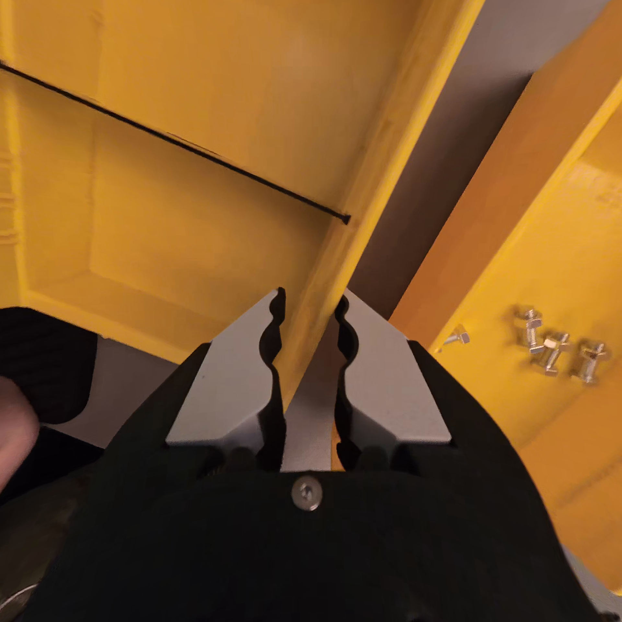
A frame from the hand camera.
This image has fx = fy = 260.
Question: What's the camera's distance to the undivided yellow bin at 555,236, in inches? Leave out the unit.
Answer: 7.5

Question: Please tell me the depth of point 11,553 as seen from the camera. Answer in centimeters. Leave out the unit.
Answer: 28.3

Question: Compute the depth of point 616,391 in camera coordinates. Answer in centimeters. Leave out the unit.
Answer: 21.1

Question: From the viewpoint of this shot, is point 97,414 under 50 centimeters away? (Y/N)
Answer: Y

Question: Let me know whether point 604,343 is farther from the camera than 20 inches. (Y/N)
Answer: N

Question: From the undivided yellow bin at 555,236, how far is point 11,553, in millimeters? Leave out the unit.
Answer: 602

